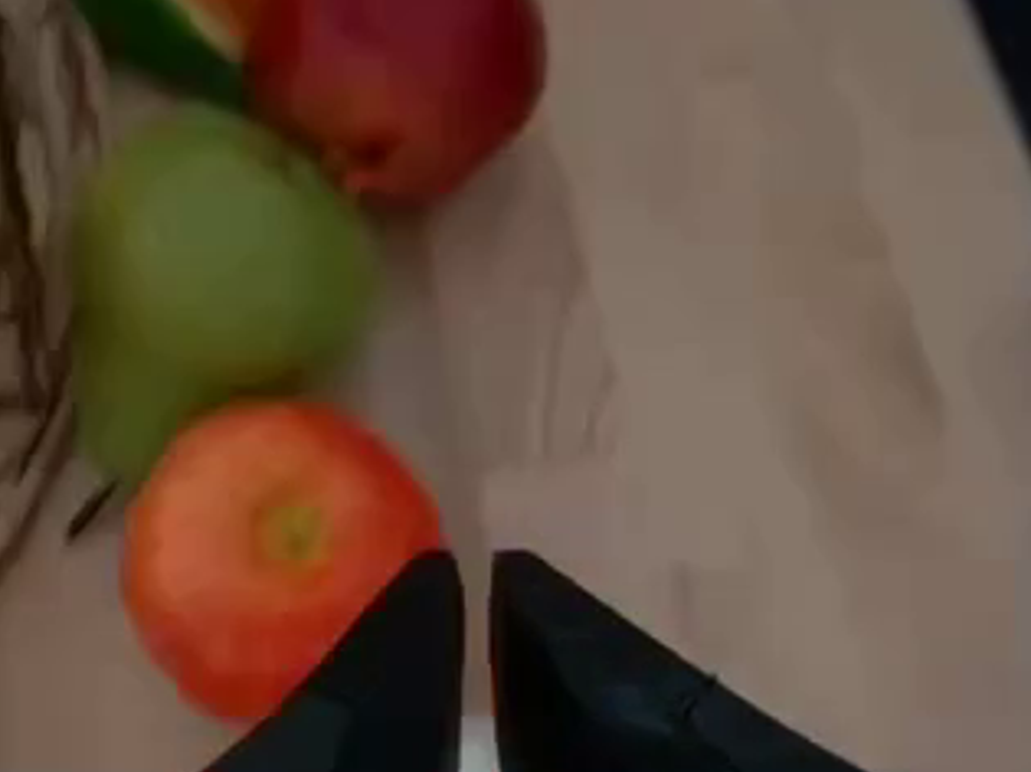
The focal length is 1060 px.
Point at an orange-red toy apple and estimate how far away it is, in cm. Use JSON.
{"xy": [397, 50], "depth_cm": 26.2}
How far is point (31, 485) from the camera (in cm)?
27.9
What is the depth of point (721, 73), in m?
0.34
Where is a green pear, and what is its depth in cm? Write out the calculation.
Location: (224, 240)
Endpoints: (77, 342), (336, 189)
Apparent span = sqrt((336 - 77)**2 + (342 - 189)**2) = 301 px
Actual span ~ 7.3 cm
Distance = focal length * actual span / apparent span = 1060 * 7.3 / 301 = 25.7 cm
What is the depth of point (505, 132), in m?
0.28
